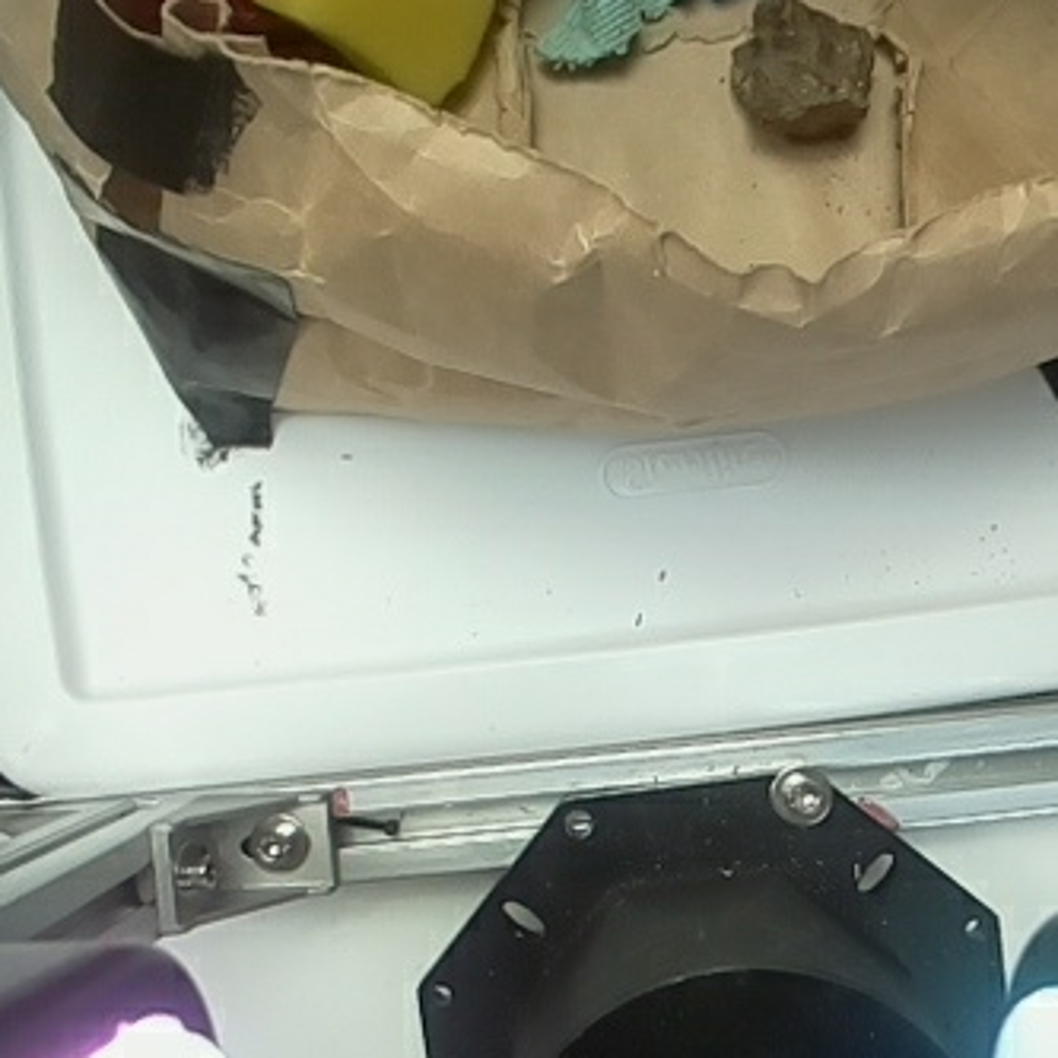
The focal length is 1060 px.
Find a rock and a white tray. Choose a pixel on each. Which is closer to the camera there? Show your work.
Rock: at (808, 61), depth ≈ 26.1 cm
White tray: at (665, 579), depth ≈ 28.9 cm
Depths: 26.1 < 28.9
Answer: rock
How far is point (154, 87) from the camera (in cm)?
15.3
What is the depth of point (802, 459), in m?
0.288
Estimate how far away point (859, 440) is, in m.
0.287
